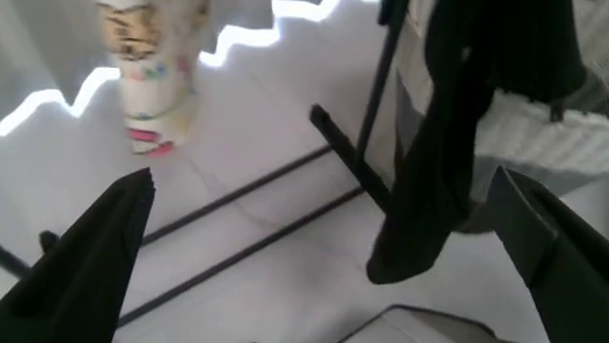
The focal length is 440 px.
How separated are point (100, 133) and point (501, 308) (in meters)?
1.00

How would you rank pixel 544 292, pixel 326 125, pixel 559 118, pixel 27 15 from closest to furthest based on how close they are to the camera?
pixel 544 292 < pixel 559 118 < pixel 27 15 < pixel 326 125

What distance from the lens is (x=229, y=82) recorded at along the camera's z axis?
1176mm

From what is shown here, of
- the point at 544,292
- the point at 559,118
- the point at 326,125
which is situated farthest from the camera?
the point at 326,125

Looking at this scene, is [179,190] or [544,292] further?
[179,190]

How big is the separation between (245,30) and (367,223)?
0.65m

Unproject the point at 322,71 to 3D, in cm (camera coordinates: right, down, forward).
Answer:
(4.8, -27.9, 125.3)

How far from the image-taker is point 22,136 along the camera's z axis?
99.7 cm

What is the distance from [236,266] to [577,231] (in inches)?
32.35

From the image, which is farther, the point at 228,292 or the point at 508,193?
the point at 228,292

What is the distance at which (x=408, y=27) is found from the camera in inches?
30.78

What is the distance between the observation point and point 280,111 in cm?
116.4

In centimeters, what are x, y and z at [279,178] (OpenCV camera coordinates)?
(-6.3, 1.8, 106.6)

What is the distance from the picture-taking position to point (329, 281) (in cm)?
95.1

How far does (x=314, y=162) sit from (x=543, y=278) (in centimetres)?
92.1

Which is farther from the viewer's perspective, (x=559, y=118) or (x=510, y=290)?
(x=510, y=290)

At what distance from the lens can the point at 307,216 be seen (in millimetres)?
1019

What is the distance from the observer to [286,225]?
1.00 m

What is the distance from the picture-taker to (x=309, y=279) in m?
0.95

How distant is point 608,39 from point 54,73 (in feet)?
3.75

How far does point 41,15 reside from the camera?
0.89 m

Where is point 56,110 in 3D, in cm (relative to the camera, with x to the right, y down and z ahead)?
(-59.9, -14.6, 103.4)

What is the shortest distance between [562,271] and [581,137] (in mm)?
617
